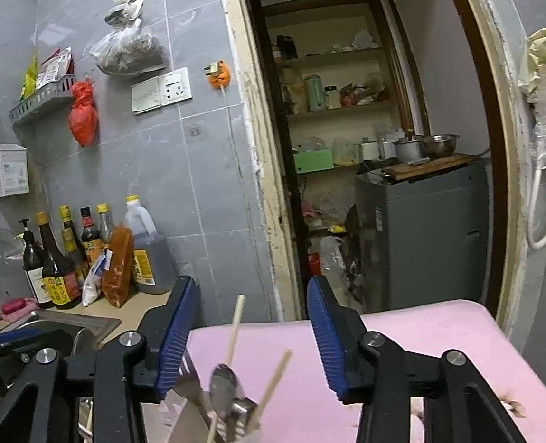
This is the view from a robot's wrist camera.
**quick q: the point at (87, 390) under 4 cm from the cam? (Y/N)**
N

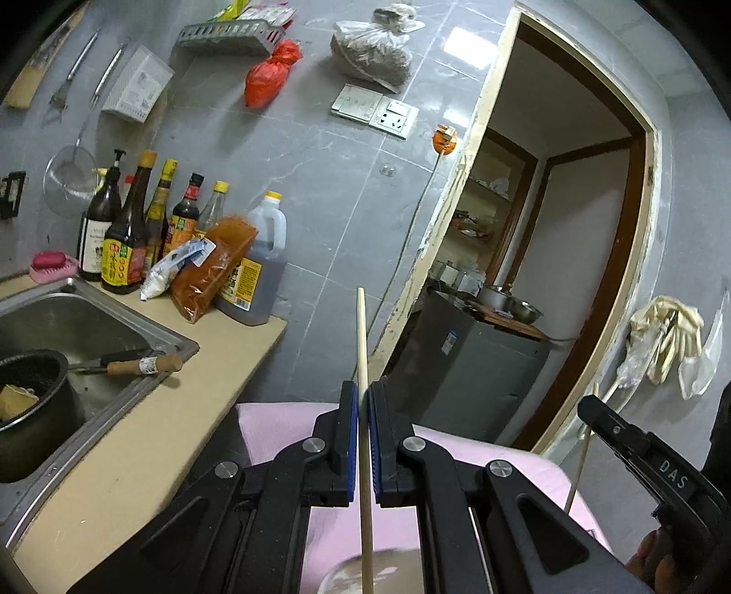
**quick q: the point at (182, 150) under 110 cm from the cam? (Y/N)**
Y

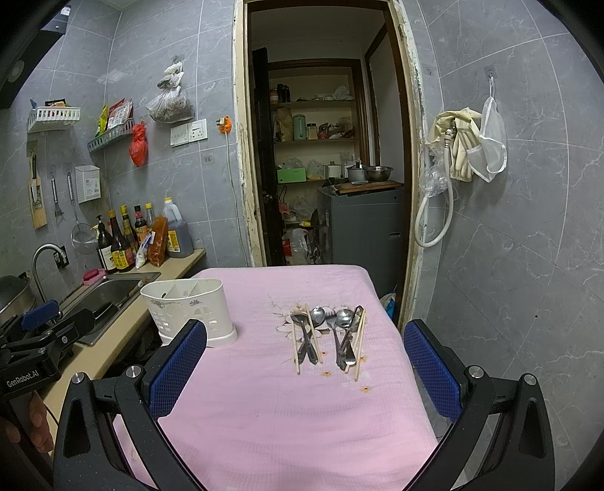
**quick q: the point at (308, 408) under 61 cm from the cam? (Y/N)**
Y

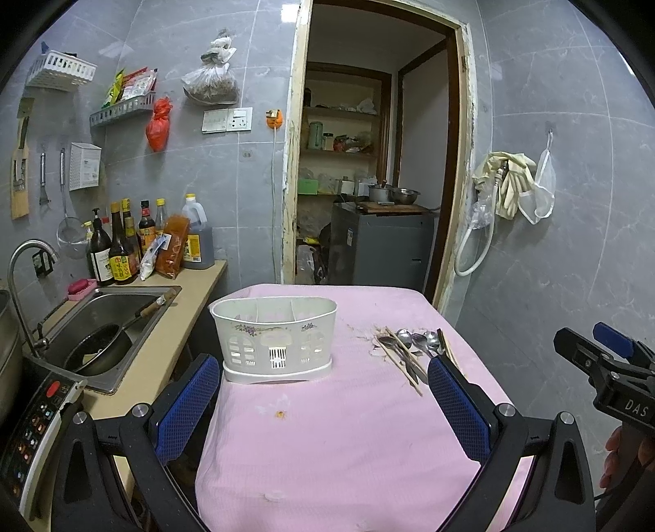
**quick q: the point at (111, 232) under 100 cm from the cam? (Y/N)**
Y

